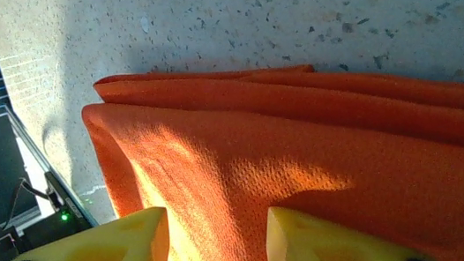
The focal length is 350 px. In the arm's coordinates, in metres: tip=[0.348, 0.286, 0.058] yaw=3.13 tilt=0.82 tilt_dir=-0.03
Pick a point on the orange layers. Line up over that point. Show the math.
Orange layers: at (298, 154)
Going straight down, the gripper lands at: (251, 199)
Error right in the image ≈ 0.012 m
Error up in the image ≈ 0.020 m
Image right, in the arm's axes = (cos(yaw), sin(yaw)) = (cos(3.13), sin(3.13)) = (-1.000, 0.012)
Image up, in the arm's axes = (-sin(yaw), cos(yaw)) = (-0.012, -1.000)
Move = error right × image right + error up × image up = 0.012 × (-1.000, 0.012) + 0.020 × (-0.012, -1.000) = (-0.012, -0.020) m
Goal = tip + move = (0.348, 0.286) + (-0.012, -0.020) = (0.336, 0.266) m
Distance to move = √((-0.012)² + (-0.020)²) = 0.023 m
Lined up already (within 0.02 m)? 0.023 ≥ 0.02, so no
